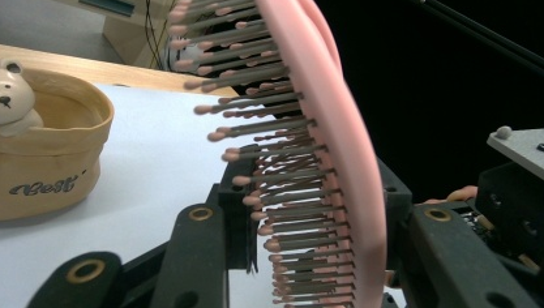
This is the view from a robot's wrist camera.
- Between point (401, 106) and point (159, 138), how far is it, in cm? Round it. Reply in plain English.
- I'd say 92 centimetres.
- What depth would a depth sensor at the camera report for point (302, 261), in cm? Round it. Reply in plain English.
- 8 centimetres, roughly.
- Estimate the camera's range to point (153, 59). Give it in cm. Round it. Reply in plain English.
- 153 centimetres or so.
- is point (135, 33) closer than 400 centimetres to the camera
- yes
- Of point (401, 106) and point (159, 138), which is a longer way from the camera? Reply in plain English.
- Point (401, 106), by depth.
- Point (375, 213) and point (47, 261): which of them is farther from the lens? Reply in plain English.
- I'd go with point (47, 261).
